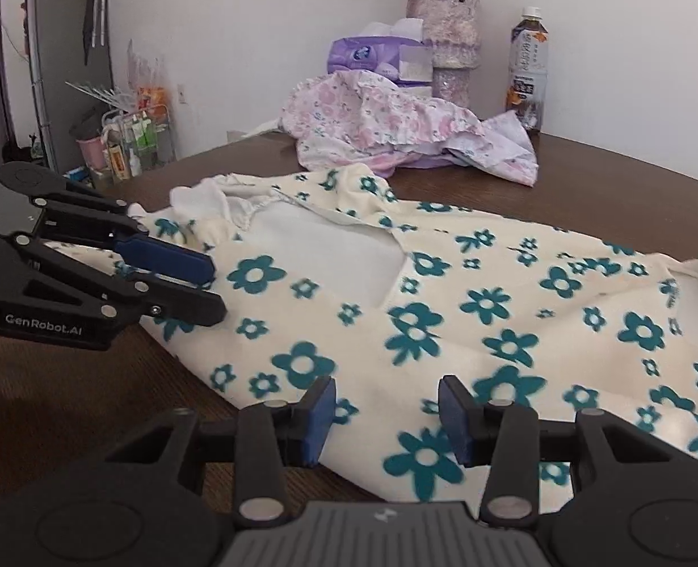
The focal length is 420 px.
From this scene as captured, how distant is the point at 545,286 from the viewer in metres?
0.25

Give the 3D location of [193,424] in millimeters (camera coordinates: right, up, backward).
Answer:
(-34, -30, -83)

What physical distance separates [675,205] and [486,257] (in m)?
0.31

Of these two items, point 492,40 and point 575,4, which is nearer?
point 575,4

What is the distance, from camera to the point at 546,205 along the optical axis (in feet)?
1.21

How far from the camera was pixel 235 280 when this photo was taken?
23.9 centimetres

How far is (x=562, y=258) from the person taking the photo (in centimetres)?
26.8

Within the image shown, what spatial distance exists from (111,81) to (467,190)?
9.050 feet

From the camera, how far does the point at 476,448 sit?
0.09 metres

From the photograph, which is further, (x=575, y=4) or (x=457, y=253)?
(x=575, y=4)

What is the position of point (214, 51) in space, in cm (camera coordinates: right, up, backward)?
(-49.2, 81.5, -129.2)

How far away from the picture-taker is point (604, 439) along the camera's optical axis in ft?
0.22

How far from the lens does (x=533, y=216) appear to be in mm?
348

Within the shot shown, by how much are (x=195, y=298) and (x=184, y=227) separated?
93 millimetres

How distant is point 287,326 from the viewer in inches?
8.28

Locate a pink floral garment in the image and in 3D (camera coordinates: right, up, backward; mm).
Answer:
[387, 125], at (40, 171, -436)

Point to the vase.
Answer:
(447, 40)

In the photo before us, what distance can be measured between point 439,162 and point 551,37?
14.43 inches

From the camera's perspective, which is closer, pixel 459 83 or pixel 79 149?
pixel 459 83
